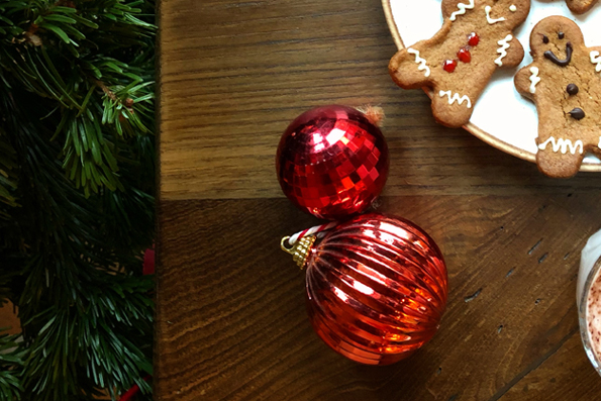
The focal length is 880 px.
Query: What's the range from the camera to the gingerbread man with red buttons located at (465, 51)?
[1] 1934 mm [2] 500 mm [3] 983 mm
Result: 2
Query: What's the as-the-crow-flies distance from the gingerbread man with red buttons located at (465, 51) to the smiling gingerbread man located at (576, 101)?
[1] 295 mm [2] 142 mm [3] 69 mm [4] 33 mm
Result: 3
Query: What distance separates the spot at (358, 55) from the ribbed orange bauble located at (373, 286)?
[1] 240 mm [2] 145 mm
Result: 2
